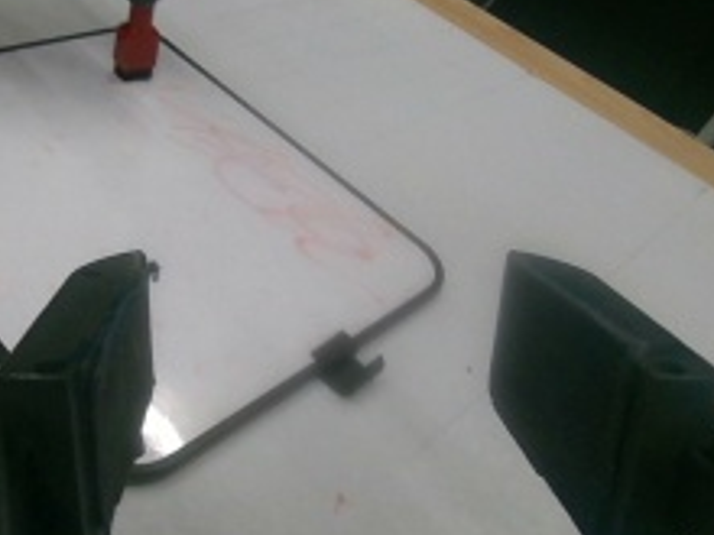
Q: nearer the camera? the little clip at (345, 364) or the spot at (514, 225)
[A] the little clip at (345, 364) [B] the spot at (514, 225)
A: [A]
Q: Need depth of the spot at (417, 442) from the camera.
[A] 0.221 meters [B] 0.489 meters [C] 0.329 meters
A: [A]
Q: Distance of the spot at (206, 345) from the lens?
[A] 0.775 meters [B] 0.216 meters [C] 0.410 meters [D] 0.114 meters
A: [B]
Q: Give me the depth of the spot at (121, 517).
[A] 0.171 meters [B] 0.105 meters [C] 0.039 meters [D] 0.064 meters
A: [A]
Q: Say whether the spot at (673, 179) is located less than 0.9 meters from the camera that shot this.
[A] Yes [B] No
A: [A]
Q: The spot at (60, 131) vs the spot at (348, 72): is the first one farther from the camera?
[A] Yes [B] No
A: [B]
